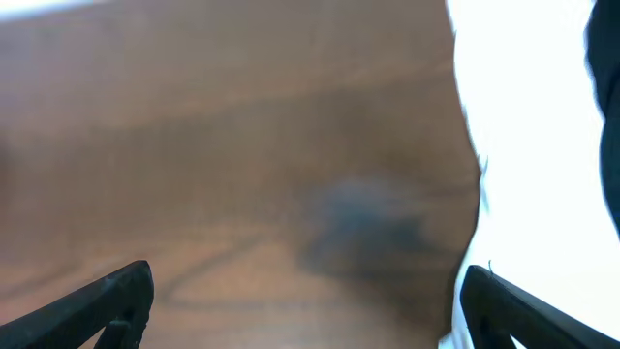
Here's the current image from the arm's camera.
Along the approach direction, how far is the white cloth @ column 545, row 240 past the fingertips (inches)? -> Along the gripper's pointing direction, the white cloth @ column 545, row 240 lies ahead of the fingertips by 5.7 inches.
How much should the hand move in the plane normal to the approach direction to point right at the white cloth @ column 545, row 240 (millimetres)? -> To line the gripper up with the white cloth @ column 545, row 240 in its own frame, it should move 200 millimetres right and 89 millimetres down.
